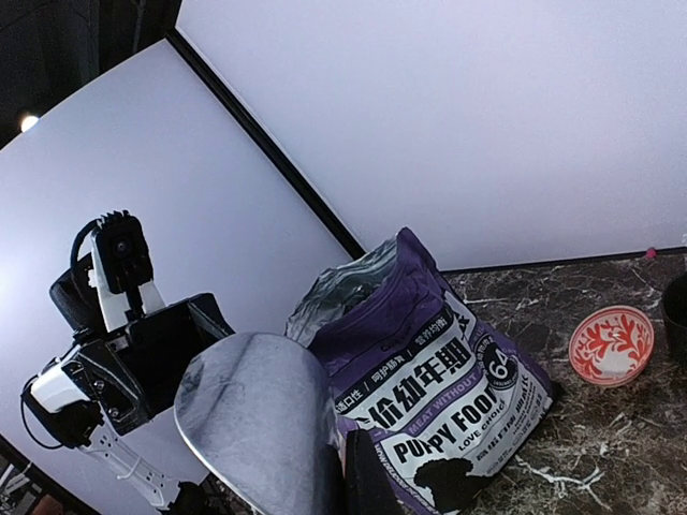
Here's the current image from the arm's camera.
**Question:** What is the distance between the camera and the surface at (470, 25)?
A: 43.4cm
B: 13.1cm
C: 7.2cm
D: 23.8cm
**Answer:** A

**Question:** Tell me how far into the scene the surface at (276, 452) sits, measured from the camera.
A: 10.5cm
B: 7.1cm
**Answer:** B

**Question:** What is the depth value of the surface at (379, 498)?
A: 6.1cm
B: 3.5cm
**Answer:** A

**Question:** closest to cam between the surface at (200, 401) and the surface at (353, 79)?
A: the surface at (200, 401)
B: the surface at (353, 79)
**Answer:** A

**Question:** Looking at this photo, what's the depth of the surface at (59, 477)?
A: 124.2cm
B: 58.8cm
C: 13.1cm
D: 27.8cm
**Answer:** B

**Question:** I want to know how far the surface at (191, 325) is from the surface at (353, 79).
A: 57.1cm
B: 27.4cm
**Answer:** A

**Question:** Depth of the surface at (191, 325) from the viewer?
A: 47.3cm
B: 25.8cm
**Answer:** B

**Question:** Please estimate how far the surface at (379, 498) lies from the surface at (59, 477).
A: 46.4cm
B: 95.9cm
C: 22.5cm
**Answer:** B

